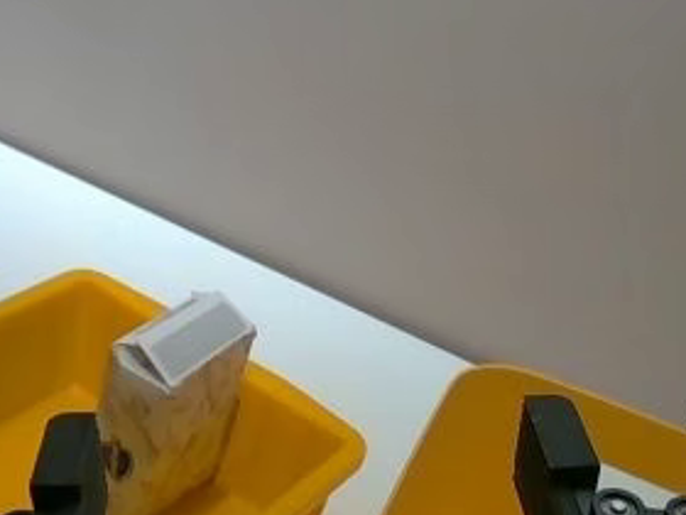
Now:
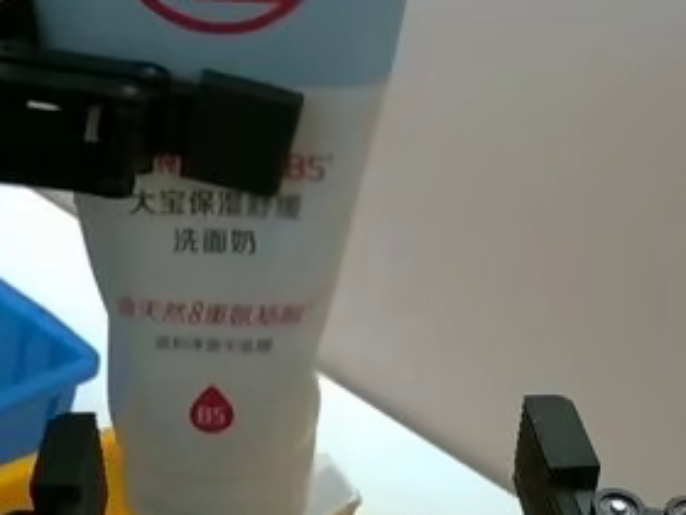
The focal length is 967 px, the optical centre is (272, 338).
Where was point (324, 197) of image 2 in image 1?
moved
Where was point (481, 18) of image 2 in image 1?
out of view
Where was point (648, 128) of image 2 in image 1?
out of view
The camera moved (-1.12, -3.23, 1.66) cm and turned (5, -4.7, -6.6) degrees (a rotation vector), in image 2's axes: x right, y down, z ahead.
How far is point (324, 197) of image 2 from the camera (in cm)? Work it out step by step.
Match in image 1: it moved, so can't triangulate
Estimated depth: about 16.1 cm
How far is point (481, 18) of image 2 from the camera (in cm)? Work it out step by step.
Match in image 1: out of view, so can't triangulate
Estimated depth: about 52.7 cm
